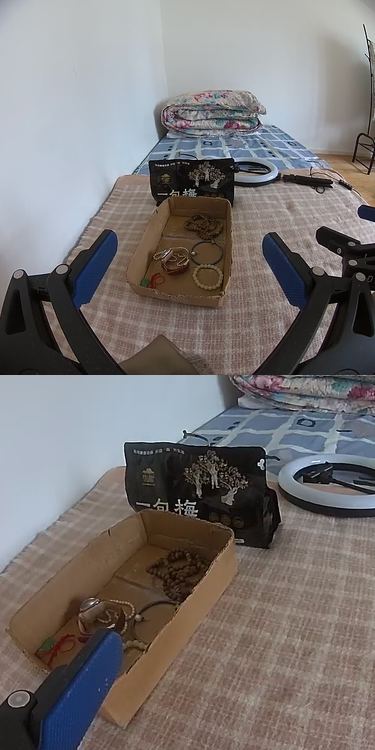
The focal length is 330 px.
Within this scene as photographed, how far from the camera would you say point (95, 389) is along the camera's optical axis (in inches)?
25.14

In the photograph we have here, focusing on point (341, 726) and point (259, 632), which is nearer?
point (341, 726)

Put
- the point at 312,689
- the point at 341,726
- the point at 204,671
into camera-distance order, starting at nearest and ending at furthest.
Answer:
1. the point at 341,726
2. the point at 312,689
3. the point at 204,671

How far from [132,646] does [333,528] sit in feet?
1.086

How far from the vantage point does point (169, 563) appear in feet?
1.406

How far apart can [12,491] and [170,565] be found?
347 mm

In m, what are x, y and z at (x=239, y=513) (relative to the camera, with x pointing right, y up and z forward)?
(0.069, 0.065, 0.437)

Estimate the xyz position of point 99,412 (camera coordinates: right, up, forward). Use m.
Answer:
(-0.210, 0.325, 0.670)

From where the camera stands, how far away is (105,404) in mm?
679

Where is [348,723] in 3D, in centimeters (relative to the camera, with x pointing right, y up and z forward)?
(13.3, -14.7, 24.3)

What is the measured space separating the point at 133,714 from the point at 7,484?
448 millimetres

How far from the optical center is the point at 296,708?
270 mm

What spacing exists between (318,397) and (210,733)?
110.5 cm

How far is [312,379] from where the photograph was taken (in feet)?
3.128

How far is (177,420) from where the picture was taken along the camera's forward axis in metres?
0.939

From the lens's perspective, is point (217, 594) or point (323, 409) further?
point (323, 409)

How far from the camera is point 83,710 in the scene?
0.082m

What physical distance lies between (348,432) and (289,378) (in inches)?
13.07

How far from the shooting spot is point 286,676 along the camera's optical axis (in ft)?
0.976

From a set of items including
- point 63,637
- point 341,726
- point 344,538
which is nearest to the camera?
point 341,726

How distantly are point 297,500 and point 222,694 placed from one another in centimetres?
36.4

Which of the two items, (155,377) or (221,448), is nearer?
(221,448)

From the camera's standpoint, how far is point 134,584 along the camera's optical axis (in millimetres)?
435
